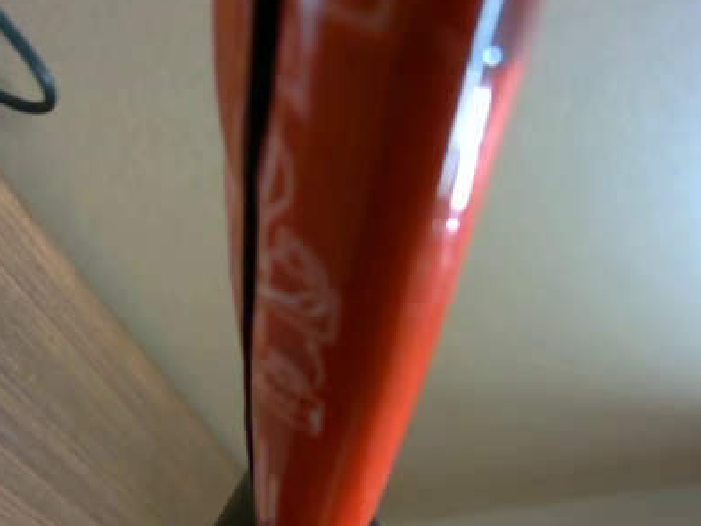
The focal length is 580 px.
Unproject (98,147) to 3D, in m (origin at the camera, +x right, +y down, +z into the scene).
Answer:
(-0.107, -0.049, 0.238)

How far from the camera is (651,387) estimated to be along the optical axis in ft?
1.65

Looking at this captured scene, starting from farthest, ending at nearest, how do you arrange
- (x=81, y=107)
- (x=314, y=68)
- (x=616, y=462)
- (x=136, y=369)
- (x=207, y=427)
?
(x=616, y=462), (x=207, y=427), (x=136, y=369), (x=81, y=107), (x=314, y=68)

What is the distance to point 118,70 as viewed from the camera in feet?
0.70

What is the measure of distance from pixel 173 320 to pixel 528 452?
1.327 feet

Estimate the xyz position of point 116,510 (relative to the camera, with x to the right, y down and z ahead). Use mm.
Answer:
(-124, 132, 292)

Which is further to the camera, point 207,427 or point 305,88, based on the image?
point 207,427

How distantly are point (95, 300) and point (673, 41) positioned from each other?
0.30m

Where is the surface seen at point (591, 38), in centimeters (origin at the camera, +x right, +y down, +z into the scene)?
(9.3, -8.8, 23.7)

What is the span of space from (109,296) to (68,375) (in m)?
0.06

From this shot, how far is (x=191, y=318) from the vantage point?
1.121ft

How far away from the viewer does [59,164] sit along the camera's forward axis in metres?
0.24

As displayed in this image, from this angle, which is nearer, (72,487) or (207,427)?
(72,487)

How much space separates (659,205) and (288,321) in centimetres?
31.8

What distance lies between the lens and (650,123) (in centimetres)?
27.7

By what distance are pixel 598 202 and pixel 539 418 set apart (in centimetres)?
27.1

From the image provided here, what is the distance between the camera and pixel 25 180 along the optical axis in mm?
243

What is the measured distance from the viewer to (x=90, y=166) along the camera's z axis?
0.802 feet

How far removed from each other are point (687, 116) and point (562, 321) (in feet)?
0.54

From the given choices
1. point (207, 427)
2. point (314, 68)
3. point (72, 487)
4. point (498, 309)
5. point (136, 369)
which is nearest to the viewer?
point (314, 68)

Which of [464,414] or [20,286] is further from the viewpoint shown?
[464,414]

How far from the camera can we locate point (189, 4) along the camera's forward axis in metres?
0.20

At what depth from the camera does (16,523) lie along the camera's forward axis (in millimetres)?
210
